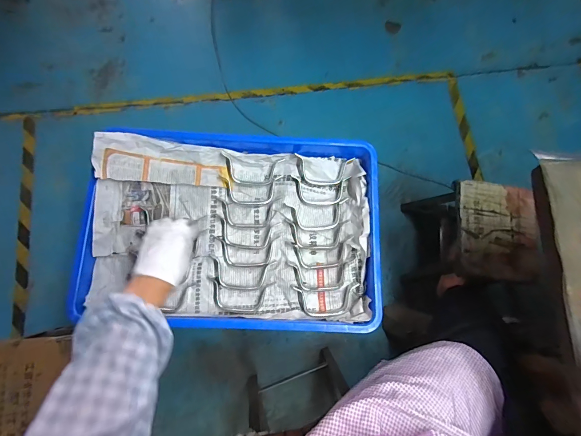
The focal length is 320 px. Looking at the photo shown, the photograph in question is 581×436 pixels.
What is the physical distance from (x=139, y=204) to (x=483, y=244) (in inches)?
34.65

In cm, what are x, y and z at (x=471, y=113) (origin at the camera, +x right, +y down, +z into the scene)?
(87.6, -50.5, 154.0)

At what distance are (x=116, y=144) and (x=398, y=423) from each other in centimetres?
64.4

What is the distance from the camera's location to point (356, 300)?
58.9 centimetres

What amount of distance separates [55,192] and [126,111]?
0.434 m

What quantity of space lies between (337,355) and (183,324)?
770 mm

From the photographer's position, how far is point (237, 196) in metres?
0.620

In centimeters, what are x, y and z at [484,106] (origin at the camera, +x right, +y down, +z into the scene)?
(92.2, -52.7, 151.0)

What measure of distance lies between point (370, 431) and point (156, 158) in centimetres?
57.9

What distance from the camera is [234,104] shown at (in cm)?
135.1

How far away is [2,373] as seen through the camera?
0.657m

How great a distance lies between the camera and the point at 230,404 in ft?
3.578

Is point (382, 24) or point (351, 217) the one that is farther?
point (382, 24)

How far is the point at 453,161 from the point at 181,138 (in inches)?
46.94

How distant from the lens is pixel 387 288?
1.261 metres

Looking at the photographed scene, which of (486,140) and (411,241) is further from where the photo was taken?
(486,140)

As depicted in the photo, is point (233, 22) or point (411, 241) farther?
point (233, 22)

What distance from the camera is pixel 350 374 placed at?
111.5cm

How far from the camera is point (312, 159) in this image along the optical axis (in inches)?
25.32

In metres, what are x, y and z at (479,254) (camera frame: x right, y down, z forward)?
(0.530, 0.103, 0.889)

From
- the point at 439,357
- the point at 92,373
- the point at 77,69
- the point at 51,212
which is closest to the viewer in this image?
the point at 92,373

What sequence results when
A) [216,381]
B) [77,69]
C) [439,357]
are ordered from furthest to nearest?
[77,69] > [216,381] > [439,357]

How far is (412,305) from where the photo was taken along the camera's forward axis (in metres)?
1.166
